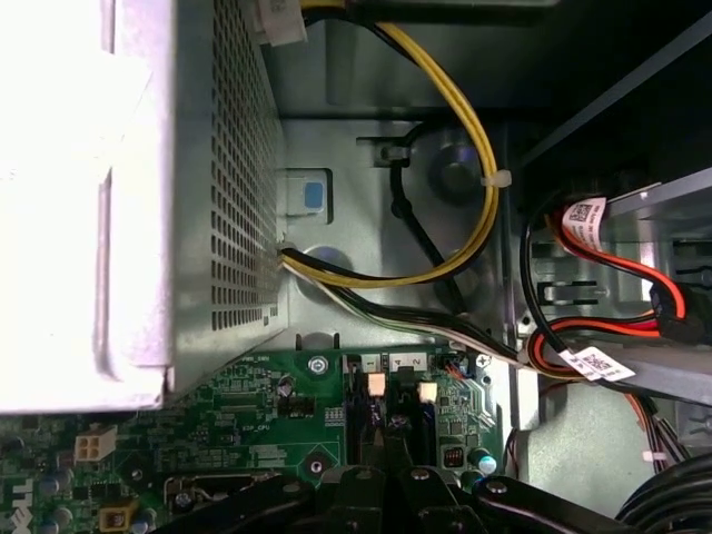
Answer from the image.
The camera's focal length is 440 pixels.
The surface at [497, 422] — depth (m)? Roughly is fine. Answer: about 0.20 m
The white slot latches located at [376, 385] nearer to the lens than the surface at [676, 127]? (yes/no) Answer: no
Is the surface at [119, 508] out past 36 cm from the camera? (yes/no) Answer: no
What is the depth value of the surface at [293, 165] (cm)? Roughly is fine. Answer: about 21 cm
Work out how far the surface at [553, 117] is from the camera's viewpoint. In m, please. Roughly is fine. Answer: about 0.21 m
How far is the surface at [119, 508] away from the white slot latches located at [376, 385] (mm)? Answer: about 115 mm
